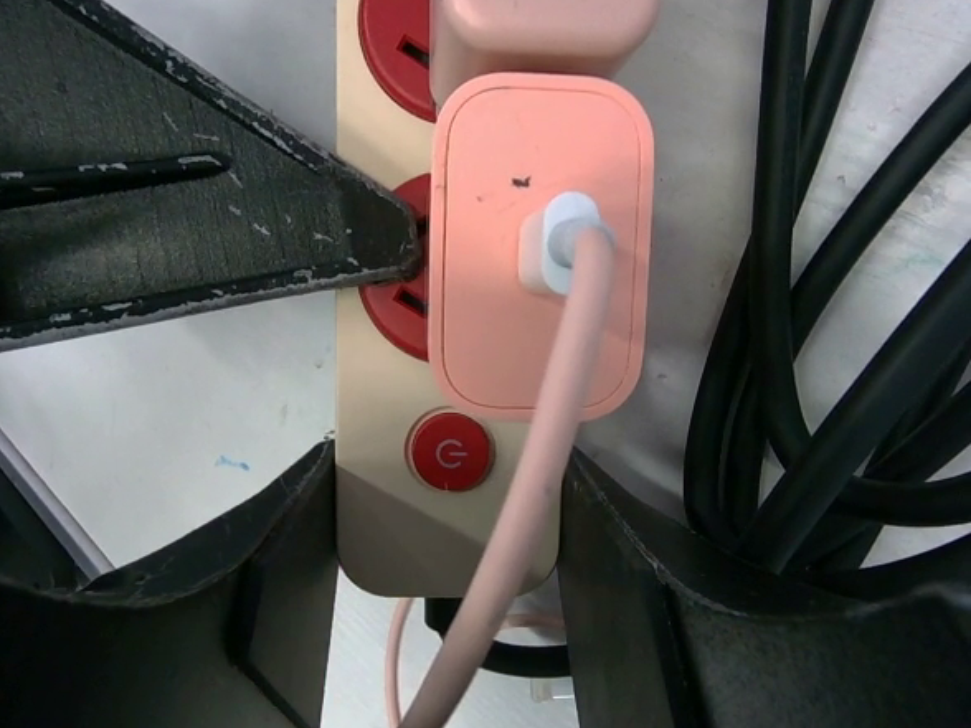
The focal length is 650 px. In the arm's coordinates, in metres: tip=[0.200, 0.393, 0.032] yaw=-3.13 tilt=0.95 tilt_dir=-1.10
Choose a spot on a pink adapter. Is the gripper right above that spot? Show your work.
Pink adapter: pixel (521, 137)
Spot straight below the gripper: (449, 461)
Gap right in the image ≈ 0.042 m
Gap up in the image ≈ 0.054 m
Image right, in the arm's axes = (cos(yaw), sin(yaw)) = (cos(-3.13), sin(-3.13)) = (-1.000, -0.012)
Image up, in the arm's axes = (-sin(yaw), cos(yaw)) = (0.012, -1.000)
Move = gap right × image right + gap up × image up = 0.042 × (-1.000, -0.012) + 0.054 × (0.012, -1.000) = (-0.041, -0.055) m
Goal = tip + move = (0.200, 0.393) + (-0.041, -0.055) = (0.159, 0.338) m
Distance to move = √((-0.041)² + (-0.055)²) = 0.069 m
Lined up (within 0.02 m)? 0.069 ≥ 0.02, so no
